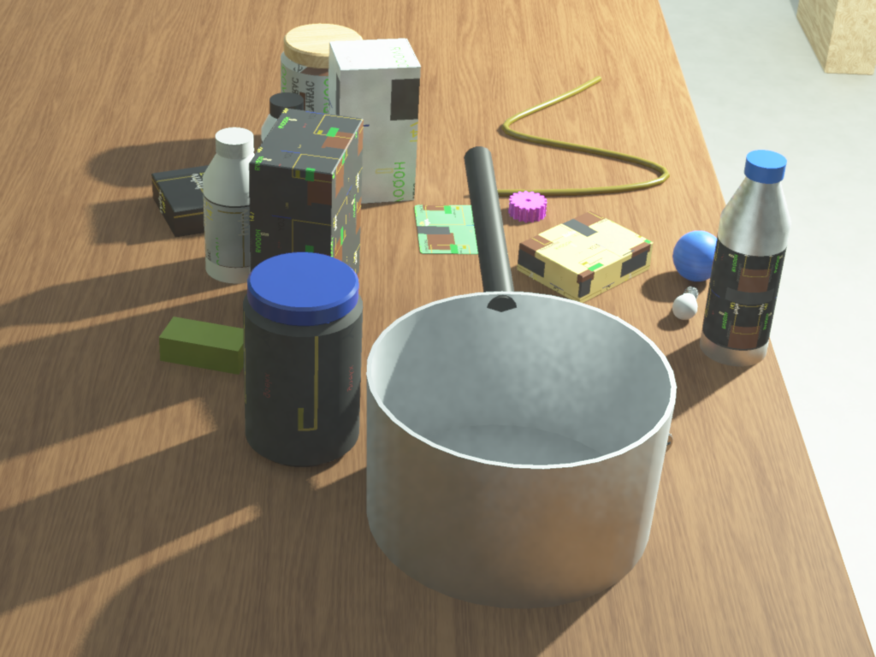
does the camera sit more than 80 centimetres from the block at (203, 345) yes
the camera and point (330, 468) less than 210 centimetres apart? yes
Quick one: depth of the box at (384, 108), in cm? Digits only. 141.9
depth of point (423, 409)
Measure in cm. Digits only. 115.5
